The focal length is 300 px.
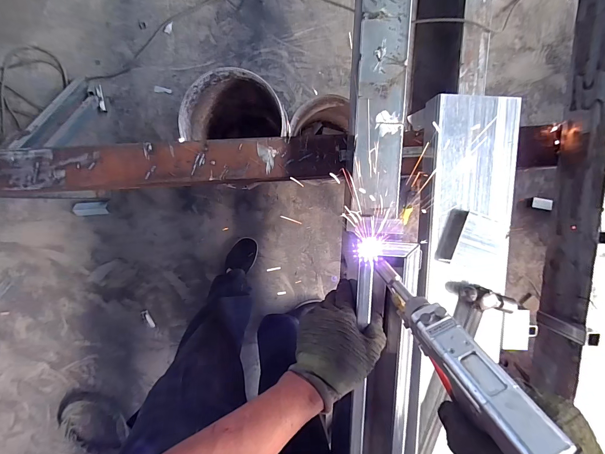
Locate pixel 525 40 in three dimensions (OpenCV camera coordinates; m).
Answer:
(0.873, -0.729, 1.182)

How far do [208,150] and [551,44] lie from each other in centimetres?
141.2

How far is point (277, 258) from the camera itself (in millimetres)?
1253

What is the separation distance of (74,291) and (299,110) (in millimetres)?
1154

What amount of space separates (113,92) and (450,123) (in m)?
1.251

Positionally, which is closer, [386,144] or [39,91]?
[386,144]

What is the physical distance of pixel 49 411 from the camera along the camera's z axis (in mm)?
1277

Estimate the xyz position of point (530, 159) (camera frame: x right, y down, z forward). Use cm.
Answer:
(45.6, -13.5, 60.3)

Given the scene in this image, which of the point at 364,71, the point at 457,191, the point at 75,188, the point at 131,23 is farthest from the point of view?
the point at 131,23

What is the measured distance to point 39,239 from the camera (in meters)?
1.236

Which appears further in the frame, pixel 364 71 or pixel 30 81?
pixel 30 81

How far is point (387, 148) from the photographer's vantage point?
493 millimetres

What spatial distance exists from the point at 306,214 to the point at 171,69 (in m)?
0.765

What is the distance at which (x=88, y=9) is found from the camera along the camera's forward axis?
3.723 feet

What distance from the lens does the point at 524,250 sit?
4.145 ft

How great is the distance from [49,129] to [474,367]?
1.268 meters

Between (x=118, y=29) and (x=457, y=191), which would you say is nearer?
(x=457, y=191)

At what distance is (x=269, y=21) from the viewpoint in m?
1.168

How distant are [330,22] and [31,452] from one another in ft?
7.119

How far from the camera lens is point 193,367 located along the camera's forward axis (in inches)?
23.66

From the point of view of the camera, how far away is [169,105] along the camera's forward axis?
1189 millimetres

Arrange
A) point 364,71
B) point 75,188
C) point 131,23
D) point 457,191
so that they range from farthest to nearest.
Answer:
point 131,23 → point 75,188 → point 457,191 → point 364,71

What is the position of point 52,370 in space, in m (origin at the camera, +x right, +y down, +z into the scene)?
(-1.061, 0.609, 1.279)
